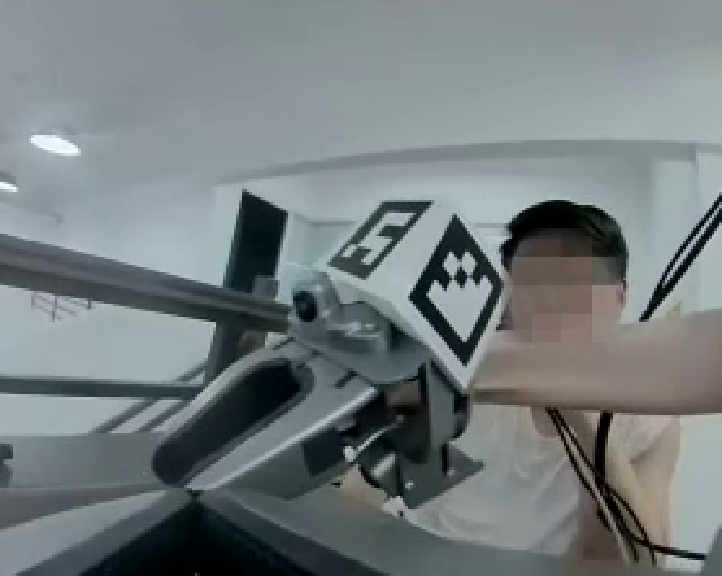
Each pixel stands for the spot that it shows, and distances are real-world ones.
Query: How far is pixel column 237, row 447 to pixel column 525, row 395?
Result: ~17.3 centimeters.
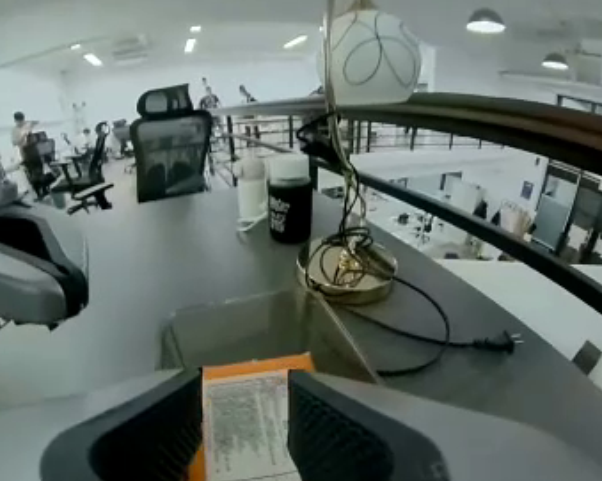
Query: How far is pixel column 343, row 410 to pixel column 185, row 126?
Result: ~143.8 centimeters.
